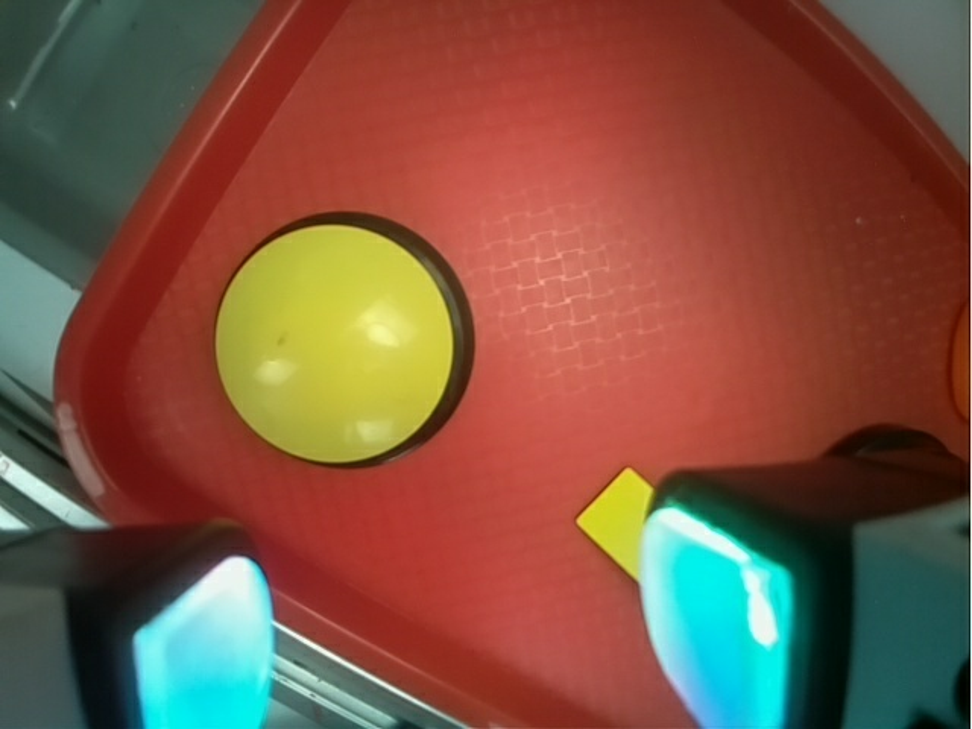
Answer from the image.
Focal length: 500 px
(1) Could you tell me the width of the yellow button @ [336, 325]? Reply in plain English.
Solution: 7.1 centimetres, roughly.
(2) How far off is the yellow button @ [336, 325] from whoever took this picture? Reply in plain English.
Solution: 14.3 centimetres.
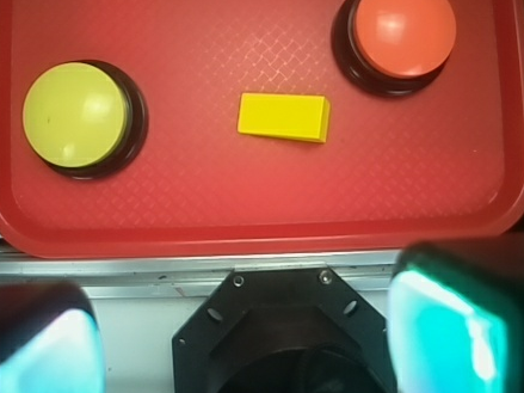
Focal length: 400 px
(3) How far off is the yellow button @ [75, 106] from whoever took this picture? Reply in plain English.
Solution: 25.5 centimetres.
